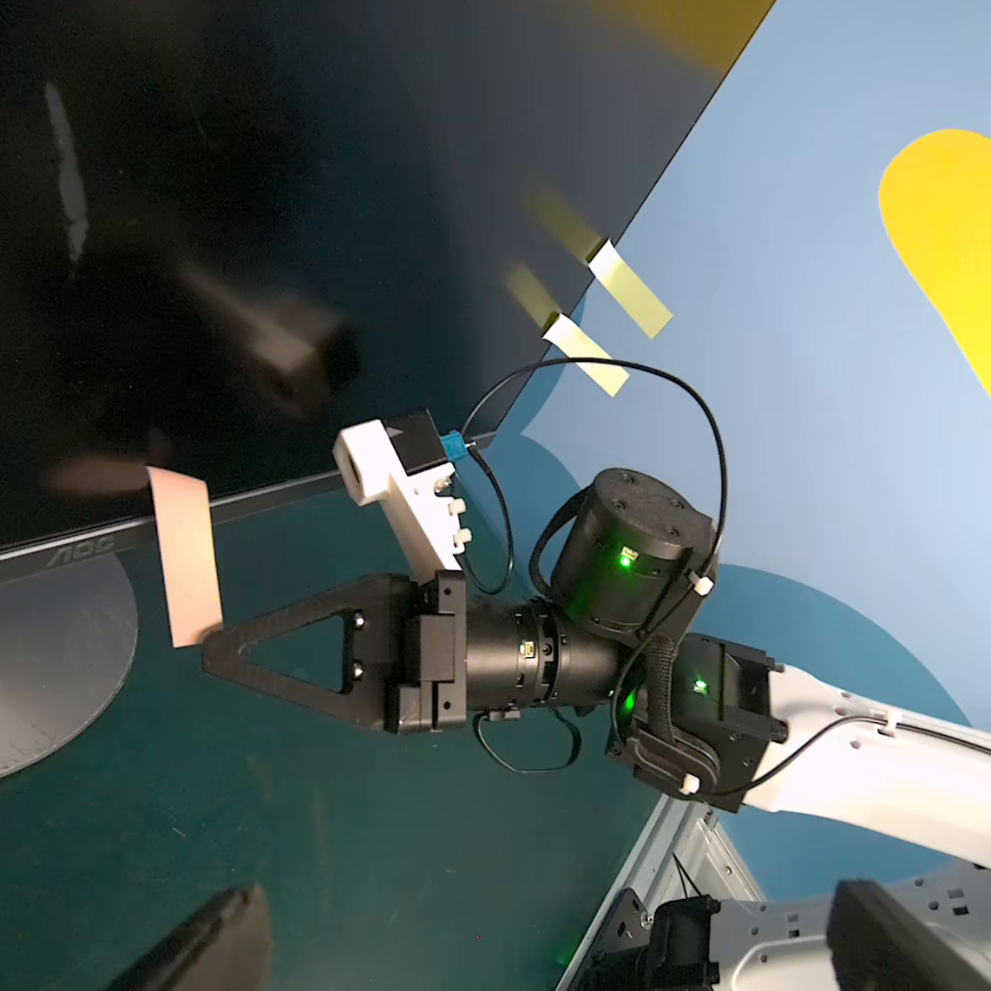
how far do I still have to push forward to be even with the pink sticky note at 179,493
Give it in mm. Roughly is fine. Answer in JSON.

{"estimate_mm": 164}

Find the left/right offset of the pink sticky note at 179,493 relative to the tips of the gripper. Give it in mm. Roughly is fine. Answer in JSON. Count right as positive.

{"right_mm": -153}

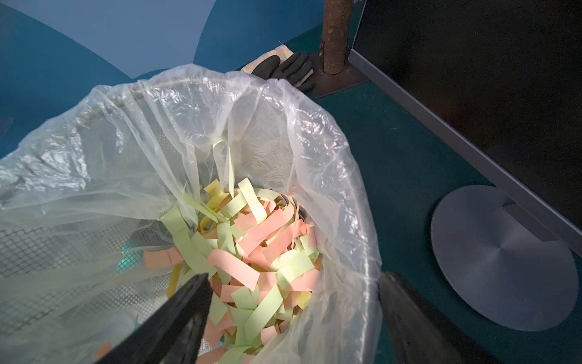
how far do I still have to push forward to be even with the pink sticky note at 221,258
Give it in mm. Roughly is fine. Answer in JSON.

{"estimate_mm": 123}

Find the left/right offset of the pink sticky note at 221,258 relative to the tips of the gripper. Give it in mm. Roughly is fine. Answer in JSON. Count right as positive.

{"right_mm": -91}

